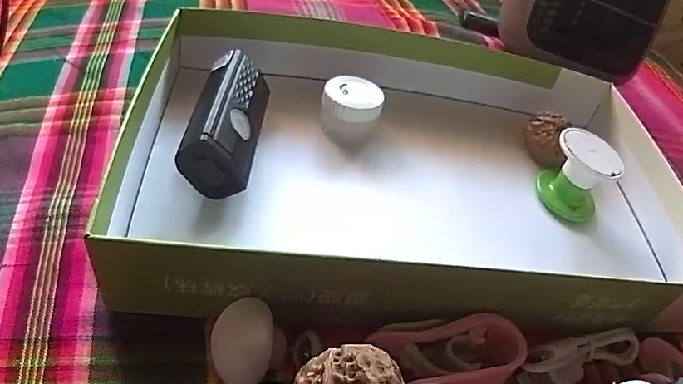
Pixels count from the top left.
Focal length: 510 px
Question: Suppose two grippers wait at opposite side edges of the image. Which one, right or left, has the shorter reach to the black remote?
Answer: Left.

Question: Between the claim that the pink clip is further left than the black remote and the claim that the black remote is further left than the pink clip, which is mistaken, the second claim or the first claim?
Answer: The first claim.

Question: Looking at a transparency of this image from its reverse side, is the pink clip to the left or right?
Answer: Left.

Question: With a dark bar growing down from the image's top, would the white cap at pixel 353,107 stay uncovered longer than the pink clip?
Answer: No.

